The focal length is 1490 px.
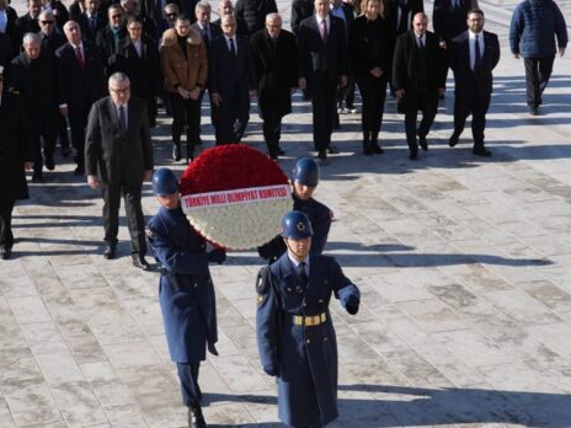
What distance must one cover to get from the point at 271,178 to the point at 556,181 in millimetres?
6866

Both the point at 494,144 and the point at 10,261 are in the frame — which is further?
the point at 494,144

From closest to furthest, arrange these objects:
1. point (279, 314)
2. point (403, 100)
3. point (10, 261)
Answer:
point (279, 314) < point (10, 261) < point (403, 100)

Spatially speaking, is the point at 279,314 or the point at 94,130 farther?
the point at 94,130

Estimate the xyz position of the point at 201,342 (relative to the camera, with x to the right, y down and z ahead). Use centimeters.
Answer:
(-57, 87, 1007)

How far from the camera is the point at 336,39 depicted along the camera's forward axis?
54.4 feet

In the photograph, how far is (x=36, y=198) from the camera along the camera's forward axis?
50.9 feet

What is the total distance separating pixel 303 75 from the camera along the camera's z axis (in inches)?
653

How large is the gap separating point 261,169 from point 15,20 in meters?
9.25

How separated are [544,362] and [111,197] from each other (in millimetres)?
4329

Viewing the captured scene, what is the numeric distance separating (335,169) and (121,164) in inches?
149

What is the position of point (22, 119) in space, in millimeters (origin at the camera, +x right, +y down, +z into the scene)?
(-2398, -860, 13560)

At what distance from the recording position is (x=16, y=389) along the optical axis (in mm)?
10719

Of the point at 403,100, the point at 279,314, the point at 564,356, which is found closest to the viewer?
the point at 279,314

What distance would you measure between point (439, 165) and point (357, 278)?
12.4 feet

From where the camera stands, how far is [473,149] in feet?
55.8

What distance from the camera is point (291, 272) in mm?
9214

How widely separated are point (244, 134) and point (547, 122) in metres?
3.71

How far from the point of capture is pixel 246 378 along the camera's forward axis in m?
10.9

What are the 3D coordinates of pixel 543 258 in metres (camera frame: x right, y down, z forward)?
(2.30, 0.40, 13.47)

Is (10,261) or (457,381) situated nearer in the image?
(457,381)

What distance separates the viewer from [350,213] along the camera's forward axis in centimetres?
1490

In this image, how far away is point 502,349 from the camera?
11.4 m
